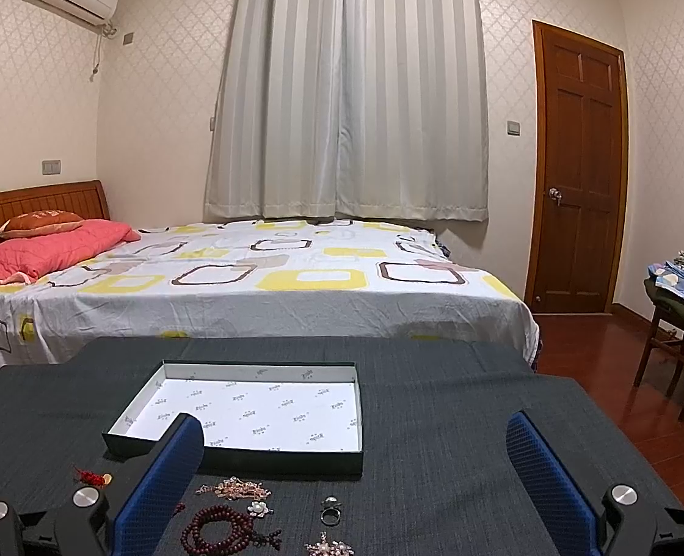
what is distance of the point at (360, 156) to the camera
(Unit: m)
2.05 meters
The point at (380, 402) vs the point at (580, 123): is the first one farther from the camera? Reply YES or NO.
NO
depth from camera for the point at (557, 227)
(Unit: m)
2.20 meters
Camera-to-point at (571, 227) range? (Unit: m)
2.20 meters
